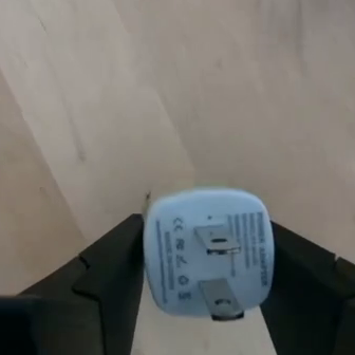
Operator: distance camera the small white charger plug at (204, 253)
Use centimeters. Use a full sentence.
Robot: Measured from the camera, the small white charger plug at (204, 253) is 7.8cm away.
Operator: Would a ruler show the small white charger plug at (204, 253) as wider than 4.1cm?
Robot: No.
